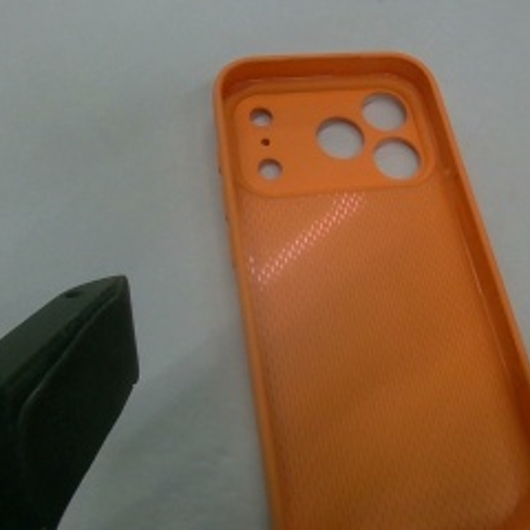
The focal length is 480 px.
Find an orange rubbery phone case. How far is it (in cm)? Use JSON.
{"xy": [407, 440], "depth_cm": 12.9}
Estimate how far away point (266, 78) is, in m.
0.168
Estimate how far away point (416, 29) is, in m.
0.190
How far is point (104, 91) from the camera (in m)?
0.158
